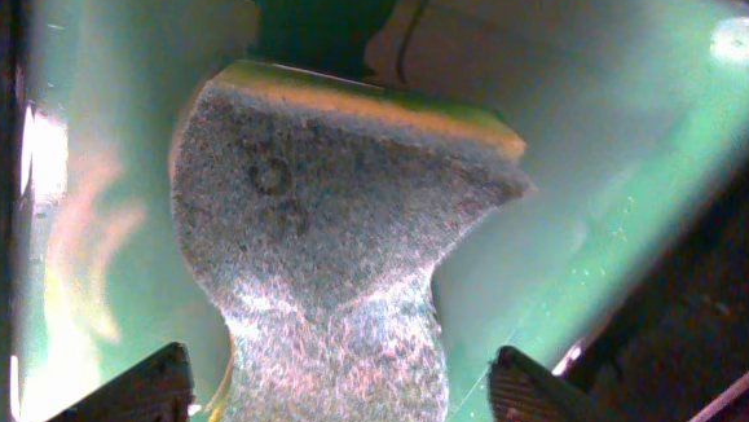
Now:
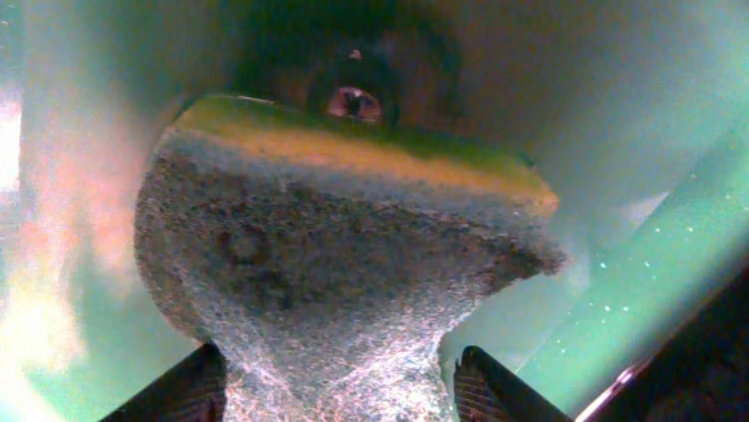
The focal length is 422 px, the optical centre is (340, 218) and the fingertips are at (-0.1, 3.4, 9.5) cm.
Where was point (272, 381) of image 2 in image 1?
[288, 310]
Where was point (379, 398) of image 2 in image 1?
[380, 329]
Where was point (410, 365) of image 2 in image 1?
[406, 298]
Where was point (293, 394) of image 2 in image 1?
[306, 319]
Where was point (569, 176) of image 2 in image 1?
[544, 141]
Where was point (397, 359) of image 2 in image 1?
[394, 290]
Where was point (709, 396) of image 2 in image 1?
[669, 332]
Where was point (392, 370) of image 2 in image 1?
[390, 302]
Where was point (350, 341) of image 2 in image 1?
[355, 264]
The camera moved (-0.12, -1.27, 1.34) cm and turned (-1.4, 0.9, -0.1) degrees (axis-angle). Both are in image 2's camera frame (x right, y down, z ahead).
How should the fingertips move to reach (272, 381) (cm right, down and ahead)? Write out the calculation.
In image 1: (288, 310)
Lens distortion: small
Corrected for the turn = (288, 310) rotated by (1.4, -0.9, 0.1) degrees = (281, 299)
Parallax in y = 299 − 381 = -82 px
Pixels from centre = 299 − 218 = 81 px
Depth = (focal length × move down − pixels from centre × move ahead) / parallax = (422 × (-1.27) − 81 × 1.34) / (-82) = (-535.94 − 108.54) / (-82) = -644.48 / (-82) = 7.9 cm
Right of the camera = (x − centre x) × depth / focal length = (272 − 340) × 7.9 / 422 = -1.3 cm
Down from the camera = (y − centre y) × depth / focal length = (381 − 218) × 7.9 / 422 = 3.1 cm
From the fingertips = (right, down, depth) − fingertips = (-1.3, 3.1, 7.9) − (-0.1, 3.4, 9.5) = (-1.2, -0.3, -1.6) cm
If I closed now, would that point be between the fingertips? yes
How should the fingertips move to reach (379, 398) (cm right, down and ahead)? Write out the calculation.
In image 1: (380, 329)
Lens distortion: small
Corrected for the turn = (380, 329) rotated by (1.4, -0.9, 0.1) degrees = (373, 318)
Parallax in y = 318 − 398 = -80 px
Pixels from centre = 318 − 218 = 100 px
Depth = (focal length × move down − pixels from centre × move ahead) / parallax = (422 × (-1.27) − 100 × 1.34) / (-80) = (-535.94 − 134) / (-80) = -669.94 / (-80) = 8.4 cm
Right of the camera = (x − centre x) × depth / focal length = (379 − 340) × 8.4 / 422 = 0.8 cm
Down from the camera = (y − centre y) × depth / focal length = (398 − 218) × 8.4 / 422 = 3.6 cm
From the fingertips = (right, down, depth) − fingertips = (0.8, 3.6, 8.4) − (-0.1, 3.4, 9.5) = (0.9, 0.2, -1.1) cm
If I closed now, would that point be between the fingertips? yes
